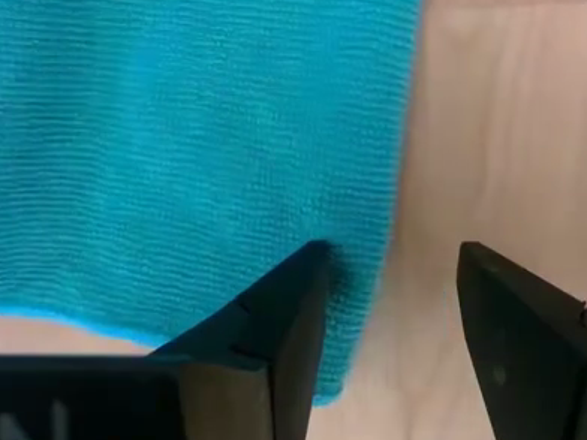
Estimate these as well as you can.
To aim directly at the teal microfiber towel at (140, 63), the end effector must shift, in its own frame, up.
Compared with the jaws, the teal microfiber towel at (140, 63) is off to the left.
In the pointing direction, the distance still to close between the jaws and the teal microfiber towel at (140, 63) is 2.6 centimeters.
